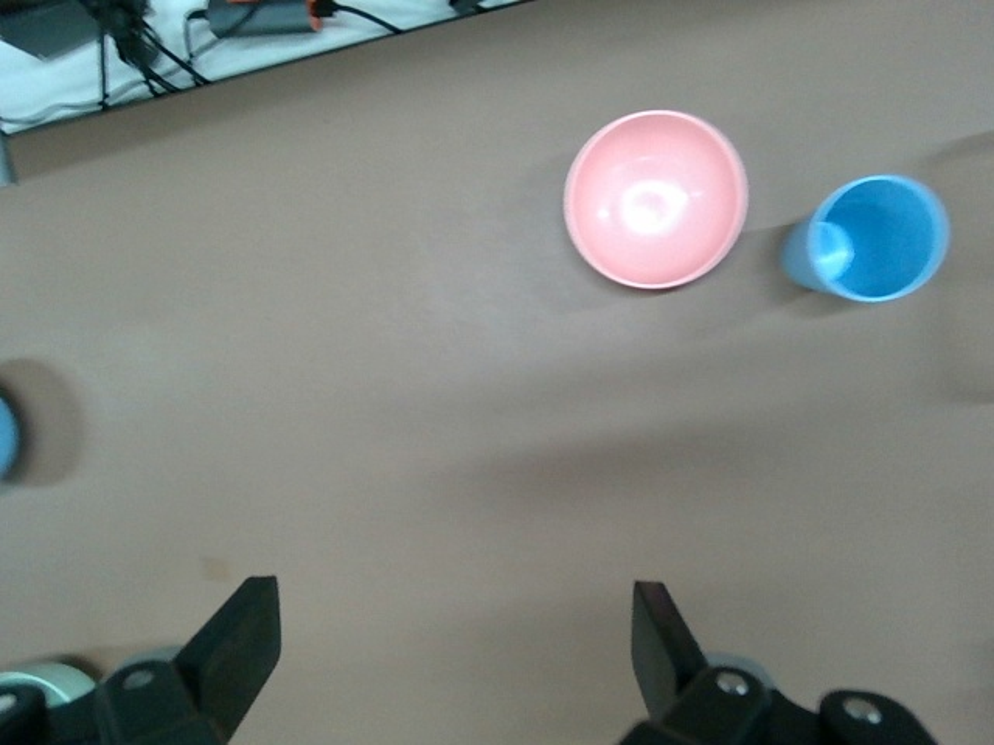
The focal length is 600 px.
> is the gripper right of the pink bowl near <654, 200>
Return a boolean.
False
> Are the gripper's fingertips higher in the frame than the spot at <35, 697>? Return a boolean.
True.
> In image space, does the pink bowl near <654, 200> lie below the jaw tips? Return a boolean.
False.
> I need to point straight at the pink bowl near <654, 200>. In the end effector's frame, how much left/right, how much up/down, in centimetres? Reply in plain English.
In the end effector's frame, pointing the fingers straight at the pink bowl near <654, 200> calls for a shift of 14.4 centimetres right and 16.6 centimetres up.
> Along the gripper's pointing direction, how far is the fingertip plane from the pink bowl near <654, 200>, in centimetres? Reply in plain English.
Only counting the approach direction, the pink bowl near <654, 200> is forward of the fingertip plane by 36.3 centimetres.
